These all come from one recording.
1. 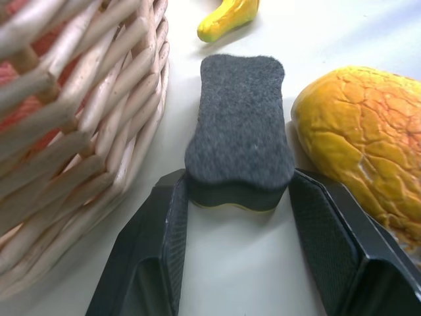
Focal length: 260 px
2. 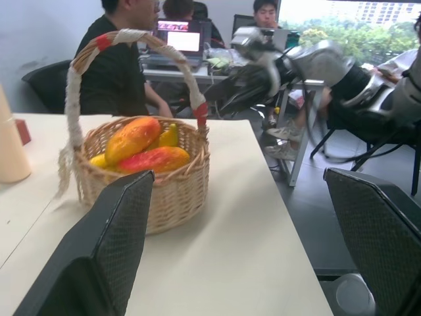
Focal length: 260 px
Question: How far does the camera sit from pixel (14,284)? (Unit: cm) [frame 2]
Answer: 29.3 cm.

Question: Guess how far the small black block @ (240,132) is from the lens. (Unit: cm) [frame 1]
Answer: 9.2 cm.

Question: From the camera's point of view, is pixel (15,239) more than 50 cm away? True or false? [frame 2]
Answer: False.

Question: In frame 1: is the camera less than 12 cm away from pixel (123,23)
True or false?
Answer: True.

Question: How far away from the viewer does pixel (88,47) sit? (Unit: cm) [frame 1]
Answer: 7.1 cm.

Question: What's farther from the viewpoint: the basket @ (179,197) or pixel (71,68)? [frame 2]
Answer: The basket @ (179,197).

